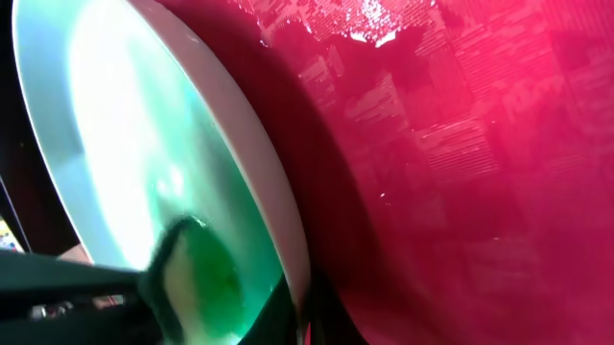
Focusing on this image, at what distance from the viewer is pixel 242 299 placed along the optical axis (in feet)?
0.405

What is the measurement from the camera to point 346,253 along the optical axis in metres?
0.085

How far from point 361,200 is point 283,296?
0.098 ft

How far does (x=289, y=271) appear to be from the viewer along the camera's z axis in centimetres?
7.7

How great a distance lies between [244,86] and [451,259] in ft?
0.225

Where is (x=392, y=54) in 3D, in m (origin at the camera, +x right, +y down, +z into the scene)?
(0.017, -0.023, 0.061)

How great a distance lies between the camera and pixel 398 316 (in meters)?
0.081

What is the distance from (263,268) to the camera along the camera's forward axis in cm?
10.8

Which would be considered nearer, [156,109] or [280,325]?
[280,325]

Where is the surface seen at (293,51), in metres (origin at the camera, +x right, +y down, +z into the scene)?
(-0.003, -0.029, 0.075)

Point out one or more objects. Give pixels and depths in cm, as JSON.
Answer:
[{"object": "plate", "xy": [145, 144], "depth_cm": 13.4}]

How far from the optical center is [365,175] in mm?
74

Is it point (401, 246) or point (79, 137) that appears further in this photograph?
point (79, 137)

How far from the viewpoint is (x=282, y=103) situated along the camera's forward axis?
0.269 ft

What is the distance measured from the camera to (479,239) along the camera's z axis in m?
0.062

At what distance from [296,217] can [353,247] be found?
17 millimetres

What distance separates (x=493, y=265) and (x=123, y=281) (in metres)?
0.132
